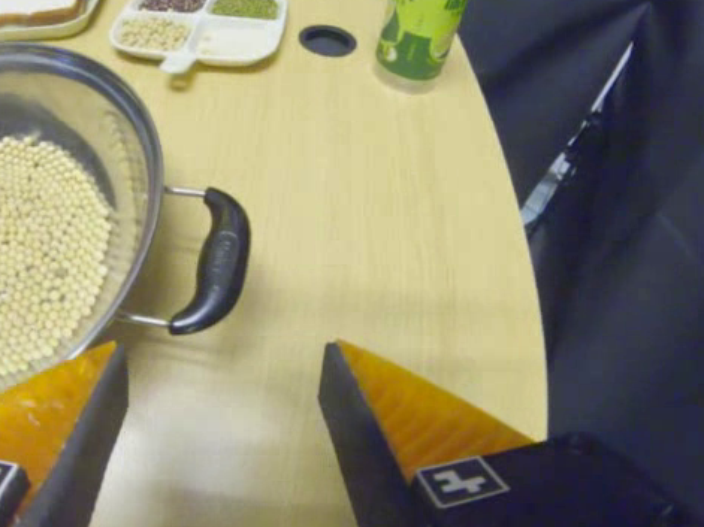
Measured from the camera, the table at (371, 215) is 0.321 meters away.
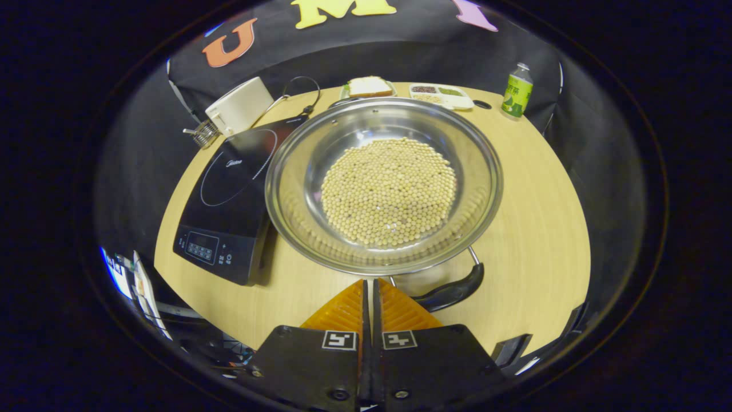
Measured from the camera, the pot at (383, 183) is 0.237 meters away.
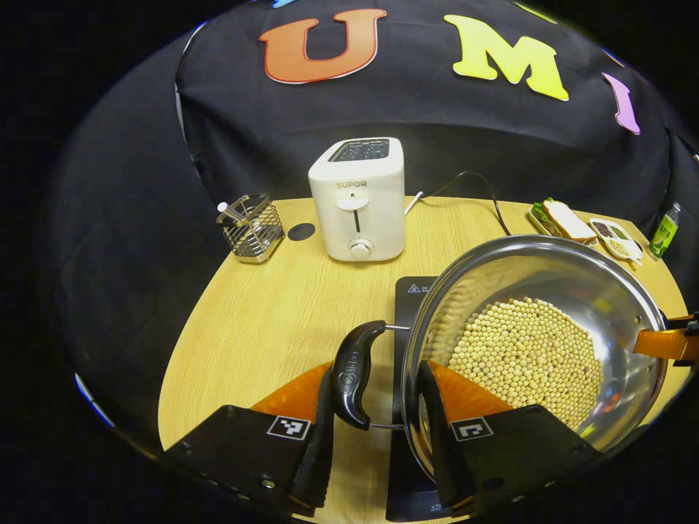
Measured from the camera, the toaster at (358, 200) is 0.261 meters away.
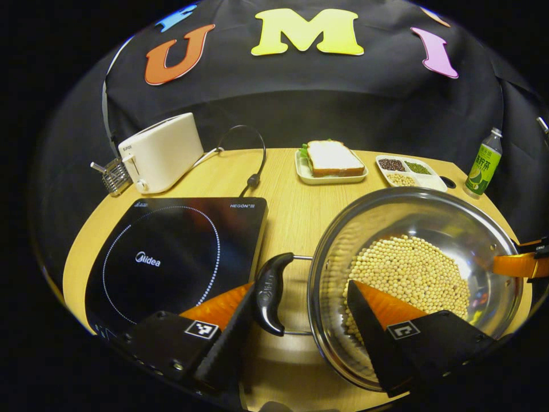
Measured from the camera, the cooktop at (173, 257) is 0.175 meters away.
